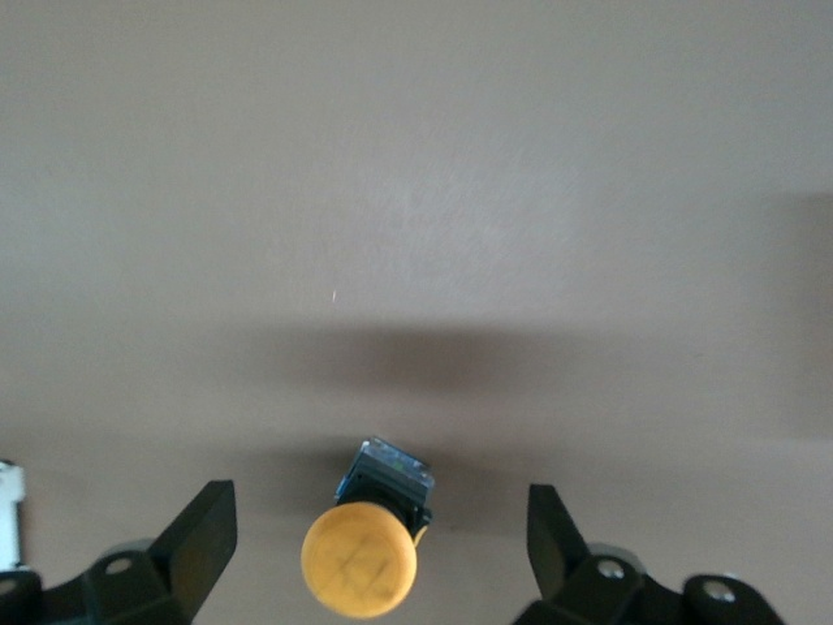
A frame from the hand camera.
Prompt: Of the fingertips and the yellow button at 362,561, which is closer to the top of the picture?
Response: the fingertips

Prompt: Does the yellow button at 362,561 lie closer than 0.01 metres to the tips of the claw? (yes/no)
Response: no

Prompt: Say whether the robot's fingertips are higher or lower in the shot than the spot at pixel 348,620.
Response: higher

